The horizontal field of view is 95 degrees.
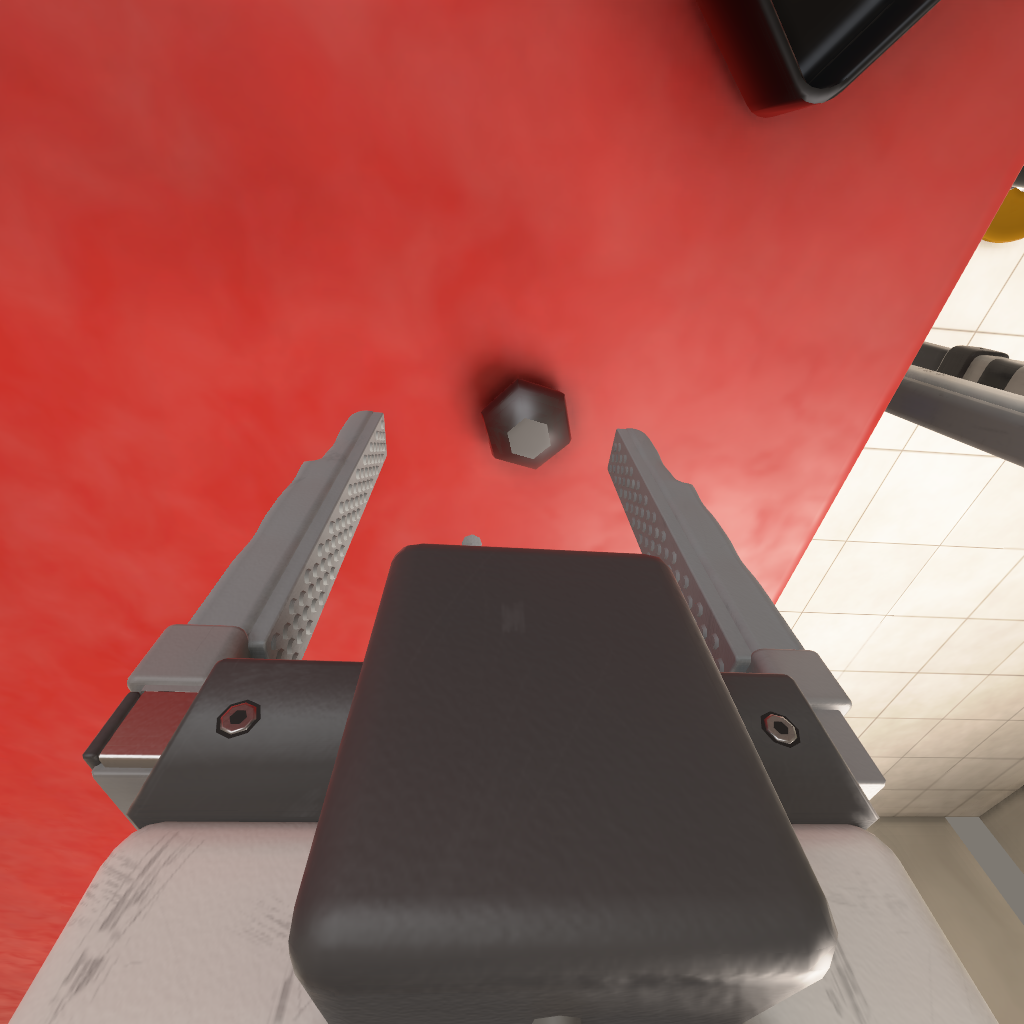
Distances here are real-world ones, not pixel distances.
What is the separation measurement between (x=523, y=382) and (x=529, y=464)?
0.121 ft

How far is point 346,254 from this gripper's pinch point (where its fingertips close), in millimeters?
96

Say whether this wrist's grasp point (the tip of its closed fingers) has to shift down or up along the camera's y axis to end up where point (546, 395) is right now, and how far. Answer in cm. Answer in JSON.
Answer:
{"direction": "up", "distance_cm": 2.5}

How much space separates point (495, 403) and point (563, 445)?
1.41 inches

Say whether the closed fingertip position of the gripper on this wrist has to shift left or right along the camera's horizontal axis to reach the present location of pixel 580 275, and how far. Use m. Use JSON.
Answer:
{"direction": "right", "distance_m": 0.032}

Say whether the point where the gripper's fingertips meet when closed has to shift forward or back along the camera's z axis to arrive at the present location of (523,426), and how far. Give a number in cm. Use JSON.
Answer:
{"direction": "forward", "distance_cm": 3.1}

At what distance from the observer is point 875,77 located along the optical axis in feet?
0.51

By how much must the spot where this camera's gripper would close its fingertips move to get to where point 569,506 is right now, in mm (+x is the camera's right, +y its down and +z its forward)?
(35, 22, 81)

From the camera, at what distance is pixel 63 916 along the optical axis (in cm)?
55.9

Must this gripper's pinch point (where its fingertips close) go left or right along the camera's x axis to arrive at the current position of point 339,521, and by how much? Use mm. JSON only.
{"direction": "left", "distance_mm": 38}

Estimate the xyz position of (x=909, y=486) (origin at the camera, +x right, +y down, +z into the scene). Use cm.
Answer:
(109.6, -7.0, 127.7)

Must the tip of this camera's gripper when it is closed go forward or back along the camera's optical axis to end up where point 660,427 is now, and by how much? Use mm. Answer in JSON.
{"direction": "forward", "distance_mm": 57}

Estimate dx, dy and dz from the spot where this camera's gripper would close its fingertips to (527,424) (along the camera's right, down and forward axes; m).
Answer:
(0.011, -0.012, 0.030)

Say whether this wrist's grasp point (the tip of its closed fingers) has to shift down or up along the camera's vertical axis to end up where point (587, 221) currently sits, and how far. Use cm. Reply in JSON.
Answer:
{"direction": "up", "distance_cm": 8.4}

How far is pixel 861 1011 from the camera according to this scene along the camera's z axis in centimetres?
3.8

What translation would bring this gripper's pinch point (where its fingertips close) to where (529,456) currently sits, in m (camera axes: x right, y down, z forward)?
(0.012, 0.001, 0.039)

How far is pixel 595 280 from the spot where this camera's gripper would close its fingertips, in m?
0.08

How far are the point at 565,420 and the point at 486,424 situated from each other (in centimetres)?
3.5

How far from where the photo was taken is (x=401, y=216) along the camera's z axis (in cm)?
17.2

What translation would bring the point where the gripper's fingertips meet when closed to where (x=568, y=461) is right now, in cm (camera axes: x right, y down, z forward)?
(3.3, 0.0, 6.6)
